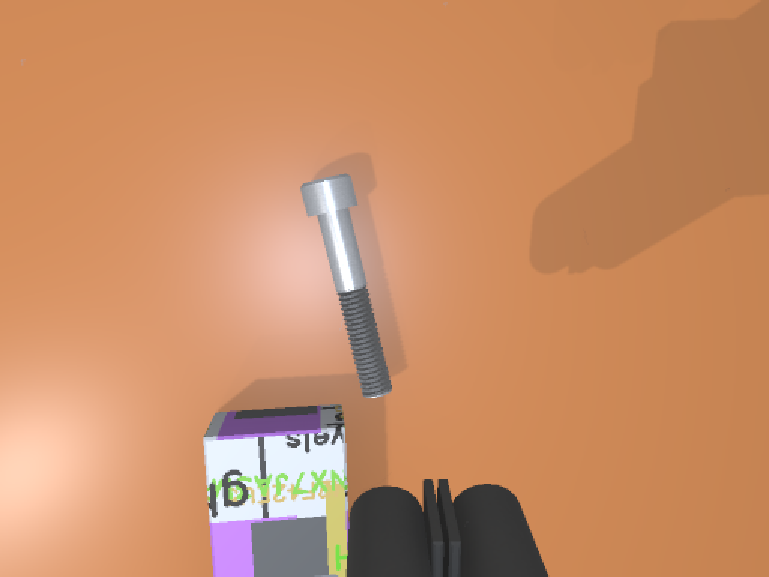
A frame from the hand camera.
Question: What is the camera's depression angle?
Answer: 80 deg

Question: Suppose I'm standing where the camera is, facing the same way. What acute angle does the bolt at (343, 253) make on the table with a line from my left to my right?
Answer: 77 deg

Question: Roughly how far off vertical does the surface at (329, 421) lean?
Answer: 1 deg

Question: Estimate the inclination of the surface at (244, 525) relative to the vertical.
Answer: 90 deg

